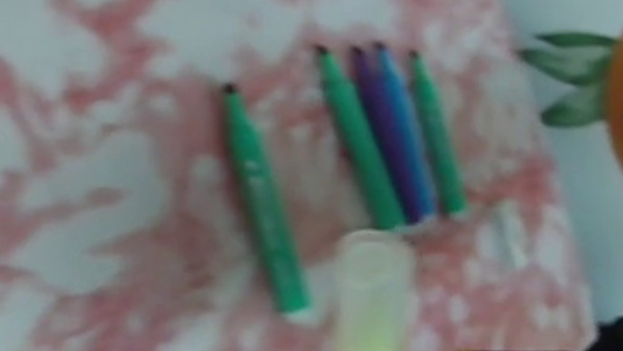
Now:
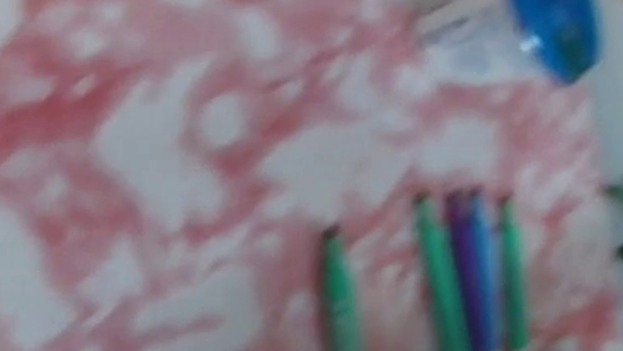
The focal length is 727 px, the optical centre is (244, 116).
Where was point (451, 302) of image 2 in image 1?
[374, 160]
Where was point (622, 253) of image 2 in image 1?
[546, 117]
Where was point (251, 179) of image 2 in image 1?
[132, 38]
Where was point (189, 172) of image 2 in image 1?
[64, 34]
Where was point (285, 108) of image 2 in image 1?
out of view
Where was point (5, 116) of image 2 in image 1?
out of view
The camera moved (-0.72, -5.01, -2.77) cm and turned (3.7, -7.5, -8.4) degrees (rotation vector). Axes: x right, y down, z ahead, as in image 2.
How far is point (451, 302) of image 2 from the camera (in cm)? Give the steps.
In image 1: (374, 160)
Lens distortion: too large to triangulate
Depth ≈ 43.8 cm
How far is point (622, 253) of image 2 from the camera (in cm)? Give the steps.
In image 1: (546, 117)
Lens distortion: too large to triangulate
Depth ≈ 72.1 cm
